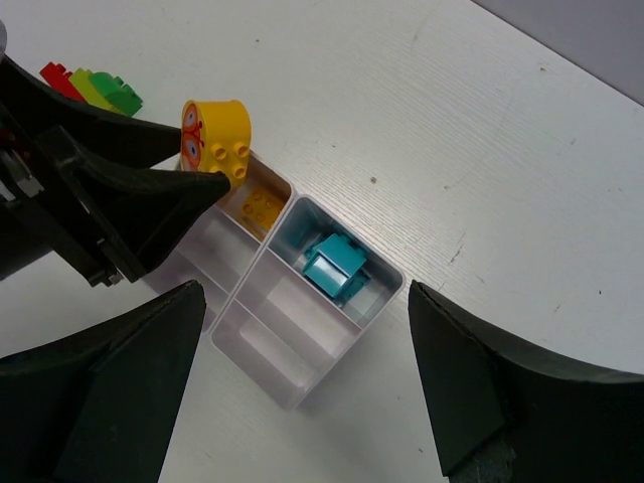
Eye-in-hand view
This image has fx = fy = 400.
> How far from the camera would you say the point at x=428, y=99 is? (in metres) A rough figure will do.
Approximately 0.41 m.
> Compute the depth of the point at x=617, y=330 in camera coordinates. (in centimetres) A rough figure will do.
Approximately 36 cm.
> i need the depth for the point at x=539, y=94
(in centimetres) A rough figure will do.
Approximately 40 cm.
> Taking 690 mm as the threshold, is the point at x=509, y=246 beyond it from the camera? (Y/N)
N.
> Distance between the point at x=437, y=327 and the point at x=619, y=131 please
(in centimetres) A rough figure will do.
Approximately 40 cm.
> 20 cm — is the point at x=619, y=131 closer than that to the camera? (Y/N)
N.
